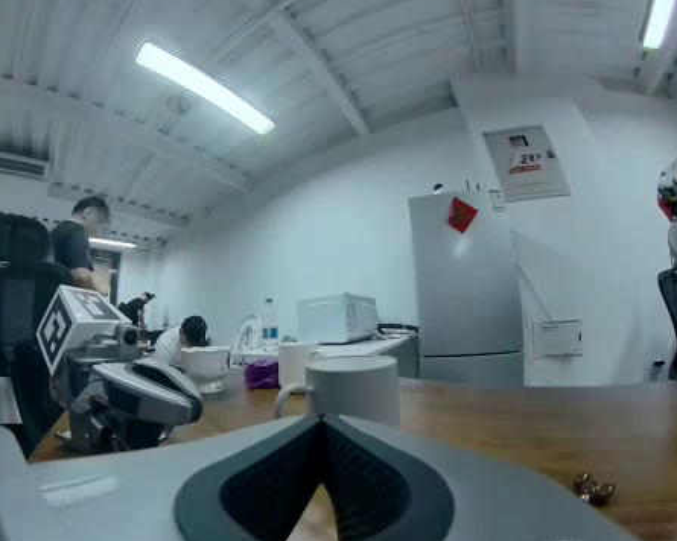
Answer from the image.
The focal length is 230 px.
Query: Of point column 385, row 221 and the mug seen at column 350, row 383, which one is farther from the camera?
Result: point column 385, row 221
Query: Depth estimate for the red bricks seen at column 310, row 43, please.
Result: not in view
